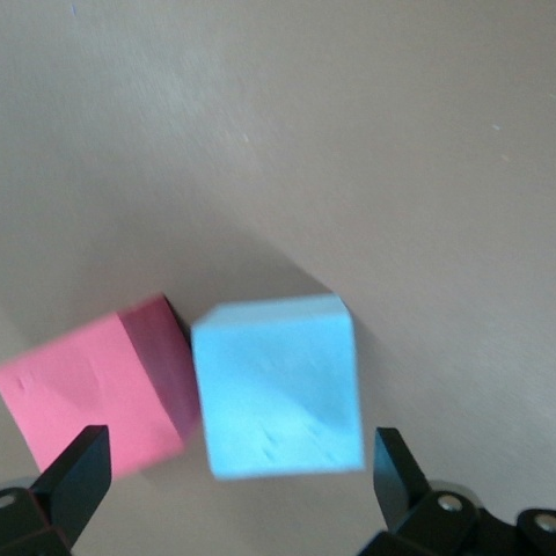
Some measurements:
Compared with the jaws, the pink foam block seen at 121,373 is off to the left.
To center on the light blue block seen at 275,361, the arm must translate right.
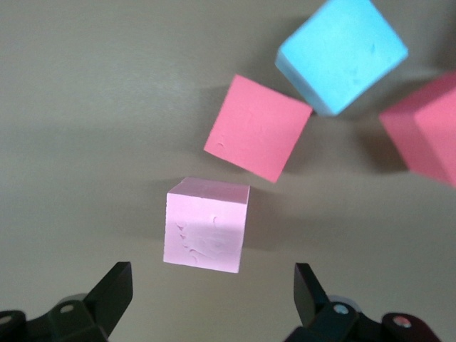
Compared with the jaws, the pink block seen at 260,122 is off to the right.
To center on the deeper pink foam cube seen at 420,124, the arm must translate right.
